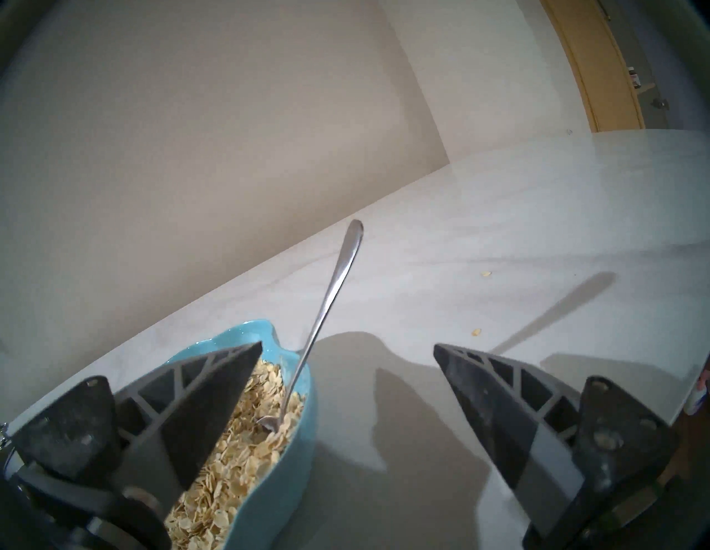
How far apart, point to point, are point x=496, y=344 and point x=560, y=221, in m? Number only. 0.177
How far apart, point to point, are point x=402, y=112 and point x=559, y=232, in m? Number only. 0.955
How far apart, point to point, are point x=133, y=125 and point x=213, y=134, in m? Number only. 0.275
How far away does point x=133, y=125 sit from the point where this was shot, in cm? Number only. 75.3
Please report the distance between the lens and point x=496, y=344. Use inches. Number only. 6.2
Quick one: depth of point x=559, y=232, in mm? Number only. 230
